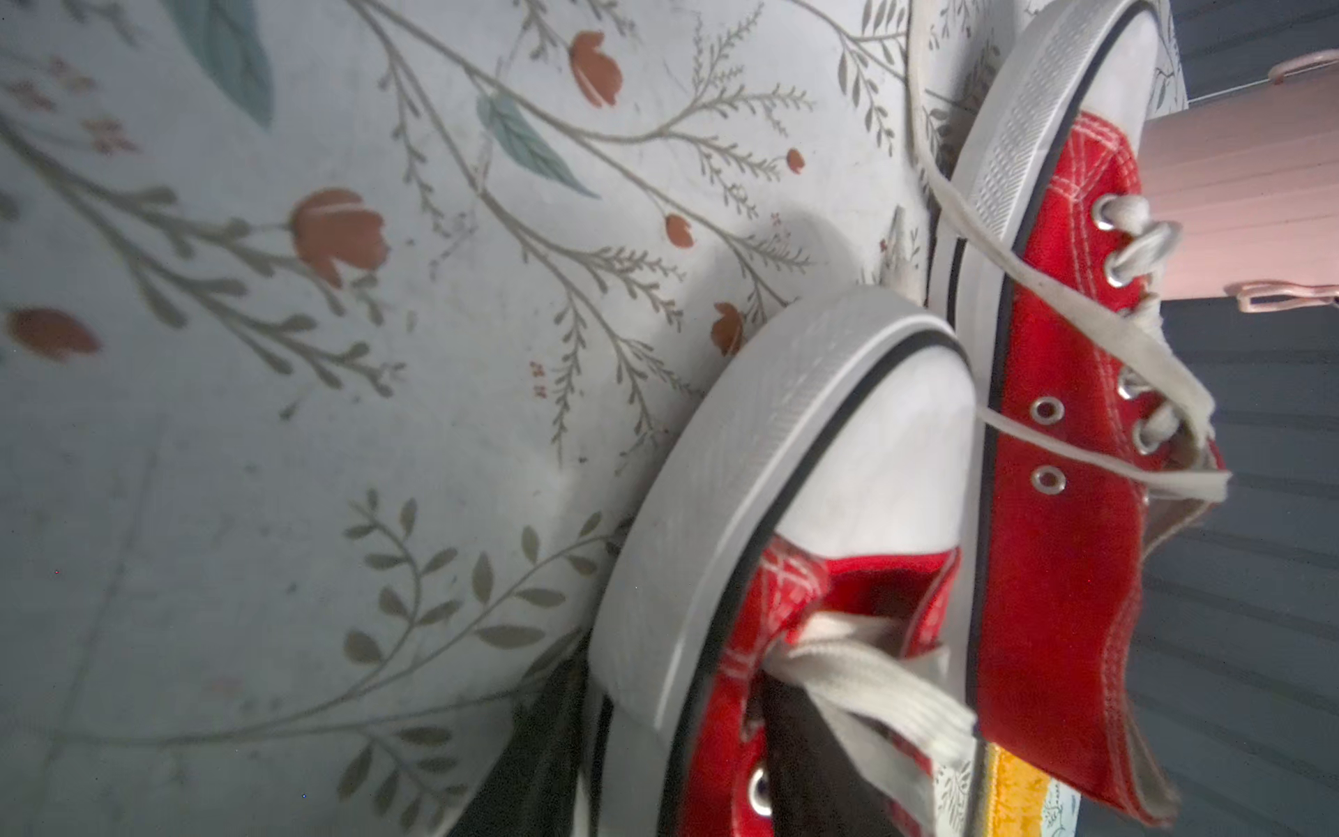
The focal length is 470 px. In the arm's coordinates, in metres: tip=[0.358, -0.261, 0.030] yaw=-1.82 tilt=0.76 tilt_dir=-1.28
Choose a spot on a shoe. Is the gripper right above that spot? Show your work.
Shoe: pixel (1099, 472)
Spot straight below the gripper: (668, 684)
Error right in the image ≈ 0.127 m
Error up in the image ≈ 0.030 m
Image right, in the arm's axes = (cos(yaw), sin(yaw)) = (cos(-1.82), sin(-1.82)) = (-0.247, -0.969)
Image up, in the arm's axes = (-sin(yaw), cos(yaw)) = (0.969, -0.247)
Move = error right · image right + error up · image up = 0.127 · (-0.247, -0.969) + 0.030 · (0.969, -0.247) = (-0.002, -0.130) m
Goal = tip + move = (0.358, -0.261) + (-0.002, -0.130) = (0.356, -0.391) m
Distance to move = √((-0.002)² + (-0.130)²) = 0.130 m
Lined up (within 0.02 m)? 0.130 ≥ 0.02, so no
